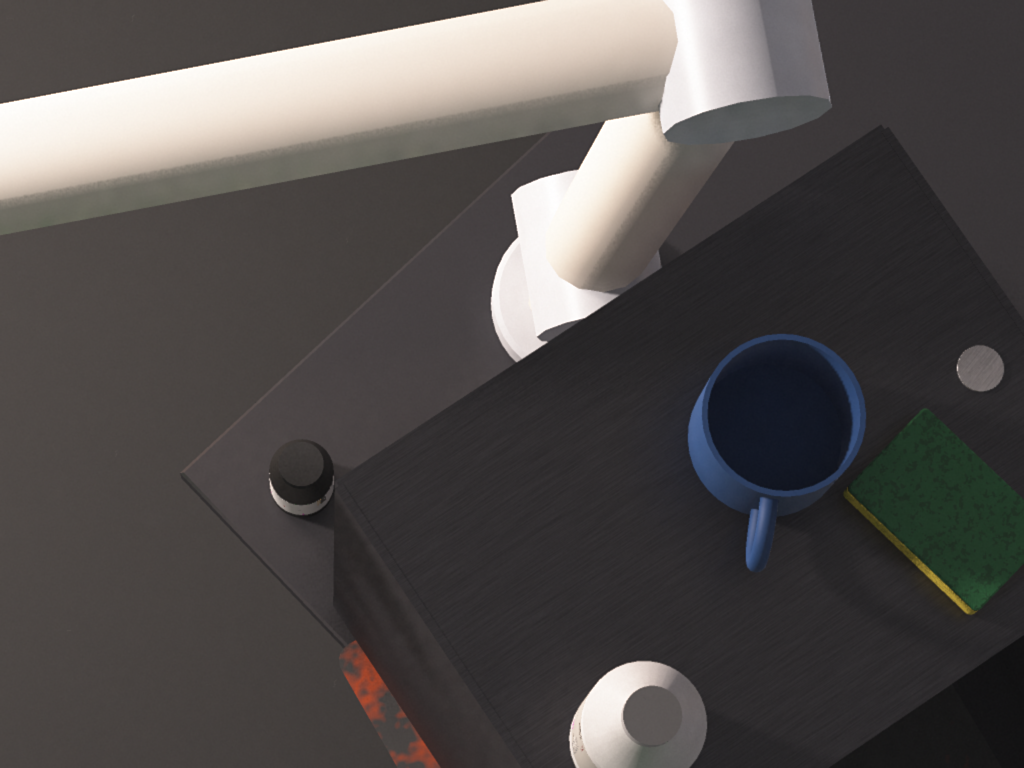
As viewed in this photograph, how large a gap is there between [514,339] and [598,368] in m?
0.528

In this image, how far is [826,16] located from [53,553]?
0.912 metres

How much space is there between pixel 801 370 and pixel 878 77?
2.149 ft

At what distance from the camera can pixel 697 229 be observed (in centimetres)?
265.9

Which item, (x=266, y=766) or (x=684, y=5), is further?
(x=266, y=766)

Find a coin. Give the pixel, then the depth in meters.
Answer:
[980, 368], 2.086 meters

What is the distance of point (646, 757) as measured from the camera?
1914mm

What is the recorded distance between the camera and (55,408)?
3.247m

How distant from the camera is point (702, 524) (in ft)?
6.776

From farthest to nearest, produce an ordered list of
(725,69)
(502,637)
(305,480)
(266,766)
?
(266,766) > (305,480) > (502,637) > (725,69)

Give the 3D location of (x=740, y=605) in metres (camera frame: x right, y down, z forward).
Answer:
(0.125, 0.121, 2.059)

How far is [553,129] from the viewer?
77.09 inches

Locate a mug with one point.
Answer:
[775, 431]

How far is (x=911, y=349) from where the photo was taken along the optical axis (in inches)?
82.21

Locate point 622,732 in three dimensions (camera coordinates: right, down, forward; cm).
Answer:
(5.6, 17.7, 191.0)

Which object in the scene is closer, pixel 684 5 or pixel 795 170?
pixel 684 5

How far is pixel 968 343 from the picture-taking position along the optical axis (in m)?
2.090

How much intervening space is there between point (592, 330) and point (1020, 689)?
0.653 metres

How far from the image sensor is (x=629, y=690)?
75.50 inches
